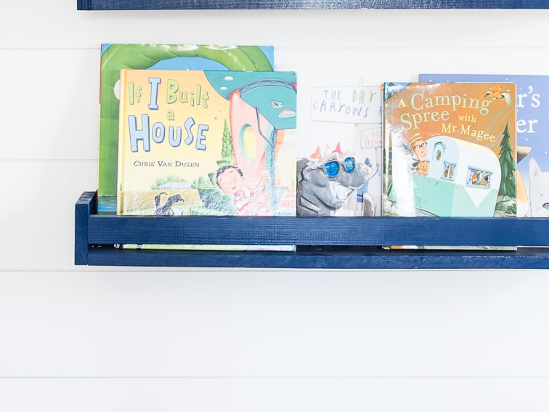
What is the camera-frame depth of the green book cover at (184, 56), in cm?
146.6
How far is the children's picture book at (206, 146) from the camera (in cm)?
141.8
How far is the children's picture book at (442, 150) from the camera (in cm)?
143.4
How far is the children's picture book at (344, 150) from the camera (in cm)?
147.5
